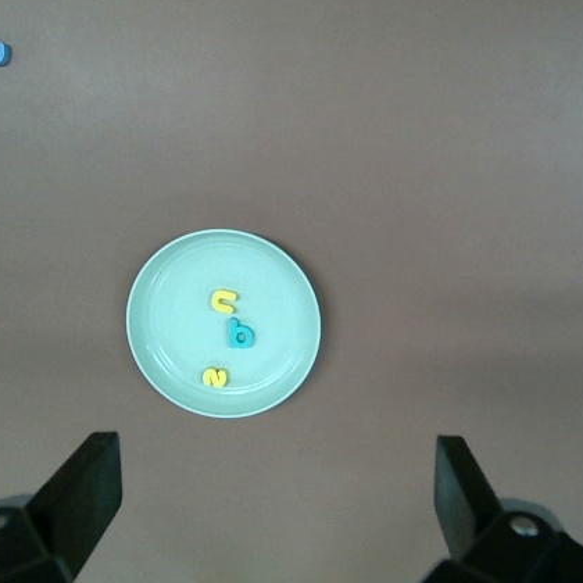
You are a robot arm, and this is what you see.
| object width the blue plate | 19.8 centimetres |
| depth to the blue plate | 56.9 centimetres |
